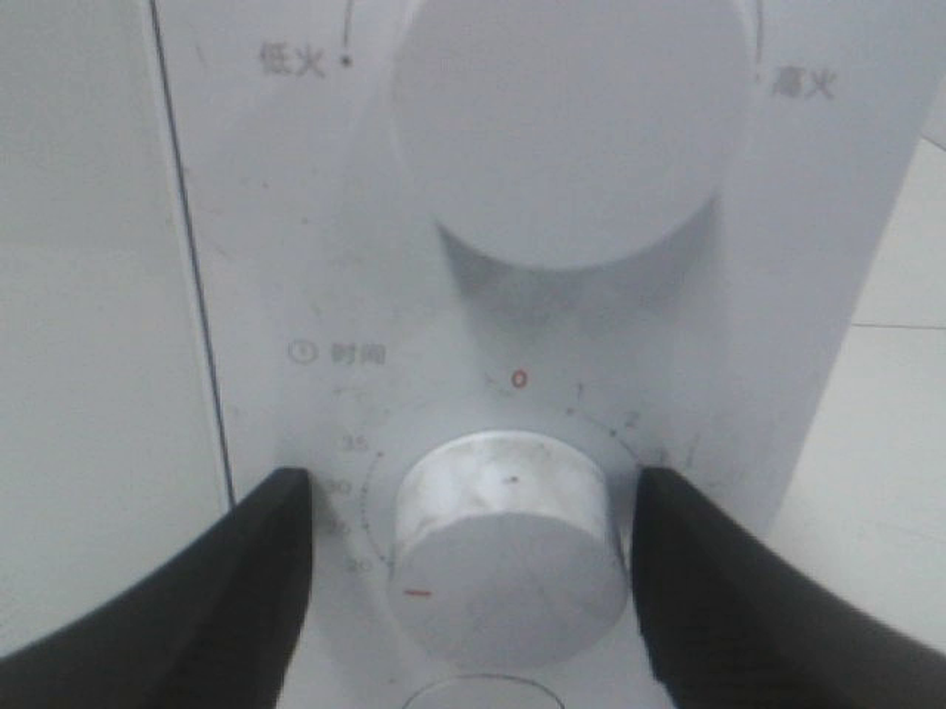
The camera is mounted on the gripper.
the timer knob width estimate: 3 cm.
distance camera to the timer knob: 11 cm.
